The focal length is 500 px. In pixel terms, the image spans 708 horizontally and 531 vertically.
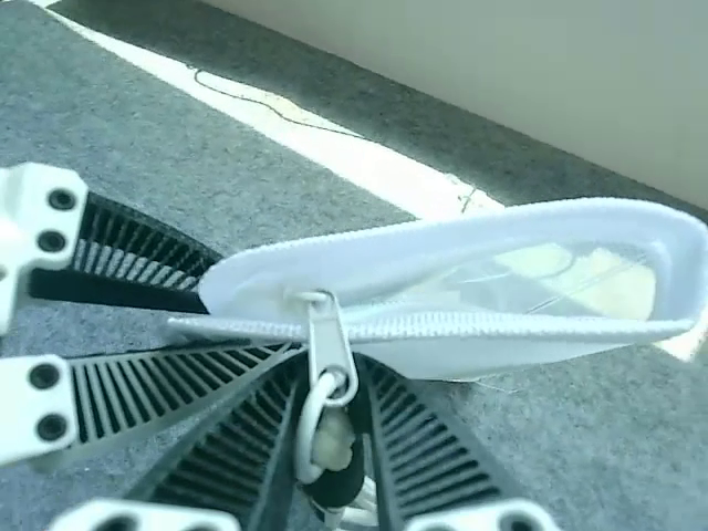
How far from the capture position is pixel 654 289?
0.122m

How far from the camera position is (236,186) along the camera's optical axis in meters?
0.407

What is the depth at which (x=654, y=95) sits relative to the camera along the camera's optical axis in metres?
0.415

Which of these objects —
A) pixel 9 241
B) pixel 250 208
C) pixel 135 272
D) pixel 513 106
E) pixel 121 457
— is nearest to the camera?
pixel 9 241

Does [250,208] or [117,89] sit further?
[117,89]

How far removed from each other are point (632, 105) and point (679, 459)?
29.0 centimetres

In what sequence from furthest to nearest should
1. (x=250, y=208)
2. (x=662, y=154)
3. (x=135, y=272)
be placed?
(x=662, y=154) → (x=250, y=208) → (x=135, y=272)

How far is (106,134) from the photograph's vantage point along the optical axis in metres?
0.432

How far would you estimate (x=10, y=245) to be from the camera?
0.097 meters

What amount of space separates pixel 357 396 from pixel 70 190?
0.076m

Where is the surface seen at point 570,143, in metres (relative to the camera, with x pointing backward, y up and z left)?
(-0.480, 0.118, -0.195)

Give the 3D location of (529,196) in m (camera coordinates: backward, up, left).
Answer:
(-0.437, 0.061, -0.142)

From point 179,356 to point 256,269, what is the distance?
1.27 inches

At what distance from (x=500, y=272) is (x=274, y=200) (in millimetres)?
300

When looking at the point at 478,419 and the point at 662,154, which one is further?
the point at 662,154

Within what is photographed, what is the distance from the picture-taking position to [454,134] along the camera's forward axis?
19.12 inches

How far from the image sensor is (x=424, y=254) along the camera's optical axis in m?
0.113

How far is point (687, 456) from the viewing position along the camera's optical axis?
0.296 metres

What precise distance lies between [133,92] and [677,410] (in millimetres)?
516

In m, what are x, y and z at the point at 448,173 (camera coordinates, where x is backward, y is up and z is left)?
(-0.447, 0.083, -0.073)

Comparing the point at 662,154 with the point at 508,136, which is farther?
the point at 508,136

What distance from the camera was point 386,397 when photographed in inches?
3.99

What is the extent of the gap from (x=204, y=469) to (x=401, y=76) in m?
0.520
